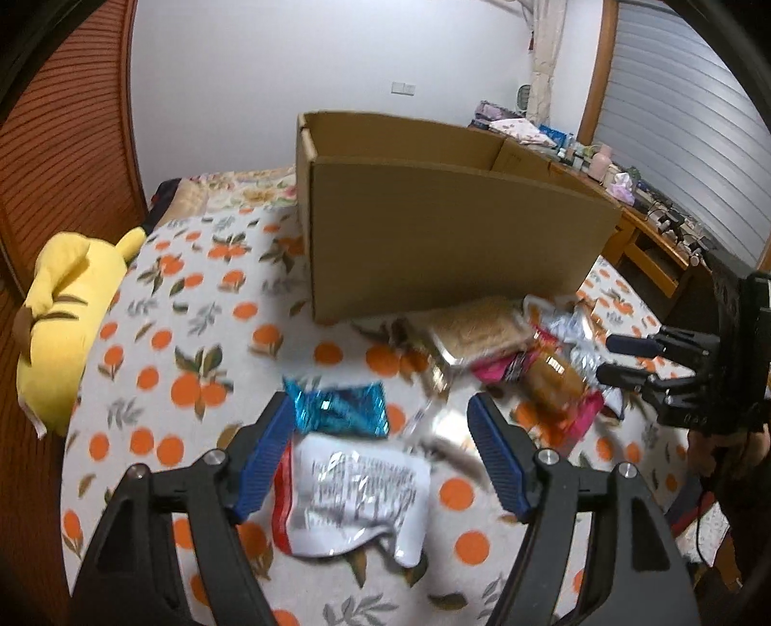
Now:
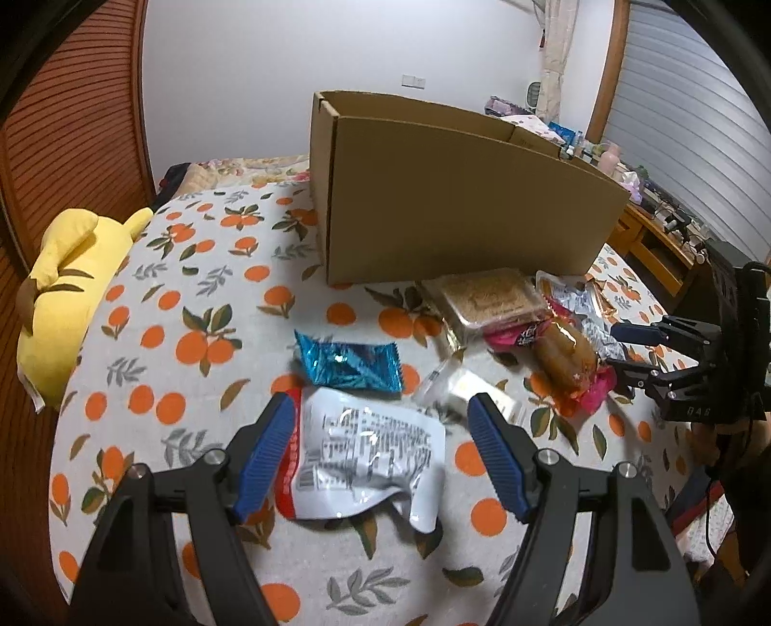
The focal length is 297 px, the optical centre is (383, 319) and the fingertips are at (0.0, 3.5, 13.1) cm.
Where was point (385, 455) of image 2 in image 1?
[371, 499]
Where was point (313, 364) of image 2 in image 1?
[301, 412]
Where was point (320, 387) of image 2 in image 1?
[309, 433]
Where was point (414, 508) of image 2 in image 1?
[399, 545]
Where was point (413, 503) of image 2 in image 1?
[398, 540]
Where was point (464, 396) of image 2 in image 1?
[447, 436]
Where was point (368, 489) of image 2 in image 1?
[357, 529]
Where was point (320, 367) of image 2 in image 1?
[307, 415]
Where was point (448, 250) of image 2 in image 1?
[434, 283]
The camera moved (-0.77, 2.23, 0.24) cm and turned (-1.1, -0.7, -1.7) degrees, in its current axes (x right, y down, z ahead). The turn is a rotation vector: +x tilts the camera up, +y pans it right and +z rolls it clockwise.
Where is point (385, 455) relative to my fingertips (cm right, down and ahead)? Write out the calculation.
In image 1: (371, 499)
Lens distortion: too large to triangulate
Depth by eye: about 12.5 cm
Right of the camera: about 0.1 cm
Down from the camera: about 6.2 cm
From the fingertips = (right, down, depth) - fingertips = (0.1, 6.2, 12.5) - (0.0, 3.5, 13.1) = (0.1, 2.7, -0.6) cm
Between the fingers? no
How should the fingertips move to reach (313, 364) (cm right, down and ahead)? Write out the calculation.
In image 1: (301, 412)
Lens distortion: too large to triangulate
Depth by eye: about 14.7 cm
Right of the camera = (x - centre x) * depth / focal length = (313 - 383) * 14.7 / 297 = -3.5 cm
Down from the camera = (y - centre y) * depth / focal length = (364 - 319) * 14.7 / 297 = 2.2 cm
From the fingertips = (right, down, depth) - fingertips = (-3.5, 2.2, 14.7) - (0.0, 3.5, 13.1) = (-3.5, -1.3, 1.6) cm
Between the fingers? no
